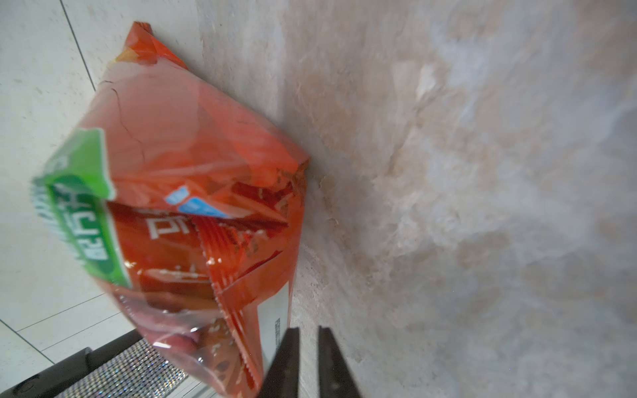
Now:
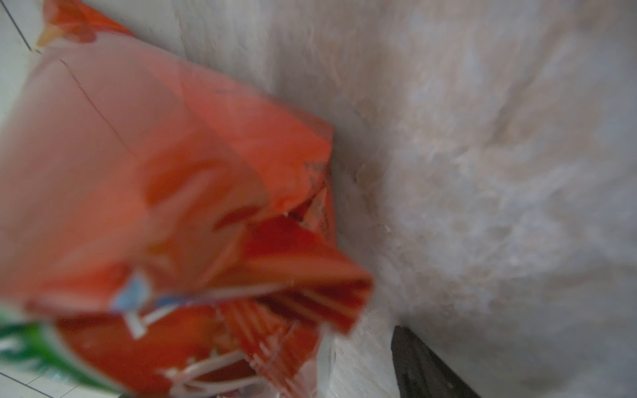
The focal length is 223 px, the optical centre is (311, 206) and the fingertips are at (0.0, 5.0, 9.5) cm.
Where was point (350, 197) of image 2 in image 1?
[316, 198]
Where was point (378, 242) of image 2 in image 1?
[331, 231]
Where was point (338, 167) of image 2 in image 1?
[310, 176]
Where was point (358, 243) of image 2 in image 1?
[319, 231]
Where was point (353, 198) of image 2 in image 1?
[317, 198]
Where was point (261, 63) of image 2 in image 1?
[265, 93]
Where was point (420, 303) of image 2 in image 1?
[354, 277]
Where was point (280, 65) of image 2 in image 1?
[277, 98]
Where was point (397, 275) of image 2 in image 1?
[341, 256]
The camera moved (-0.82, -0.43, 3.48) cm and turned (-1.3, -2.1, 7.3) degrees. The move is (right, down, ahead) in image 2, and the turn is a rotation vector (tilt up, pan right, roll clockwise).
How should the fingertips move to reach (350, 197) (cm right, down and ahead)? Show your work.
Match in image 1: (316, 198)
Lens distortion: small
With the camera's turn undone = (316, 198) rotated by (1.3, 2.1, -7.3) degrees = (323, 192)
Parallax in x = 323 - 350 = -27 px
Pixels from centre = 323 - 311 = 12 px
Depth = (focal length * move right - pixels from centre * move ahead) / parallax = (223 * (-0.82) - 12 * 3.48) / (-27) = (-182.86 - 41.76) / (-27) = -224.62 / (-27) = 8.3 cm
Right of the camera = (x - centre x) * depth / focal length = (350 - 311) * 8.3 / 223 = 1.5 cm
Down from the camera = (y - centre y) * depth / focal length = (197 - 206) * 8.3 / 223 = -0.3 cm
From the fingertips = (right, down, depth) - fingertips = (1.5, -0.3, 8.3) - (0.0, 5.0, 9.5) = (1.5, -5.3, -1.2) cm
Between the fingers? no
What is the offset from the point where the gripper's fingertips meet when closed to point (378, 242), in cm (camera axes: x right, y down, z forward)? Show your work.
Match in image 1: (331, 231)
Lens distortion: small
With the camera's turn undone = (331, 231) rotated by (1.3, 2.1, -7.3) degrees = (342, 223)
Parallax in x = 342 - 378 = -36 px
Pixels from centre = 342 - 311 = 31 px
Depth = (focal length * move right - pixels from centre * move ahead) / parallax = (223 * (-0.82) - 31 * 3.48) / (-36) = (-182.86 - 107.88) / (-36) = -290.74 / (-36) = 8.1 cm
Right of the camera = (x - centre x) * depth / focal length = (378 - 311) * 8.1 / 223 = 2.4 cm
Down from the camera = (y - centre y) * depth / focal length = (242 - 206) * 8.1 / 223 = 1.3 cm
From the fingertips = (right, down, depth) - fingertips = (2.4, 1.3, 8.1) - (0.0, 5.0, 9.5) = (2.4, -3.7, -1.4) cm
Between the fingers? no
